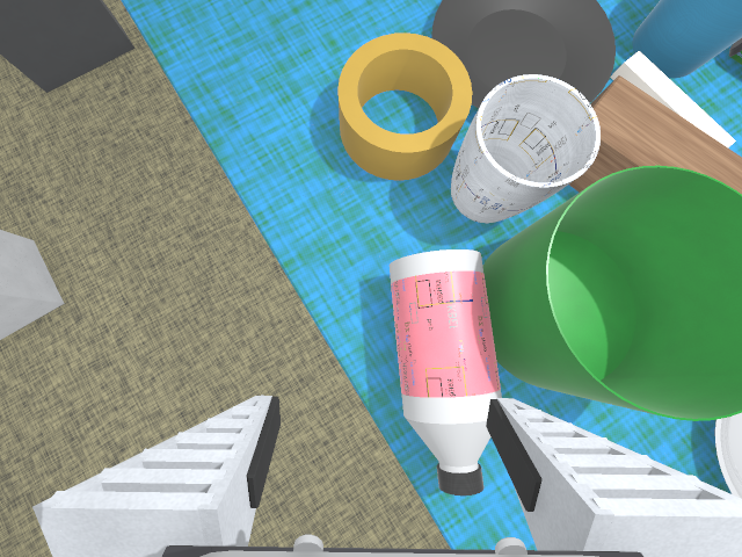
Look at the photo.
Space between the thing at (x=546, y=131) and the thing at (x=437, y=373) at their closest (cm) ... 4 cm
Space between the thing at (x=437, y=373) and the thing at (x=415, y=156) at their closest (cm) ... 8 cm
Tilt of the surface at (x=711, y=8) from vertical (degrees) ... 3 degrees
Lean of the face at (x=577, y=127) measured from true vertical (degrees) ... 1 degree
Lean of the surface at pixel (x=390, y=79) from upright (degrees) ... 0 degrees
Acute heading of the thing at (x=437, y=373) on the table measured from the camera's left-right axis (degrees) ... 85 degrees
